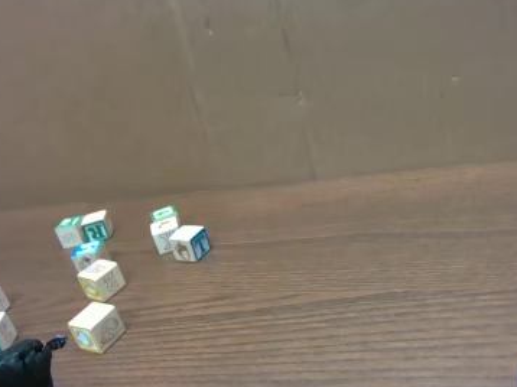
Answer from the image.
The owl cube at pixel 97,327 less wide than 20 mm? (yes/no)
no
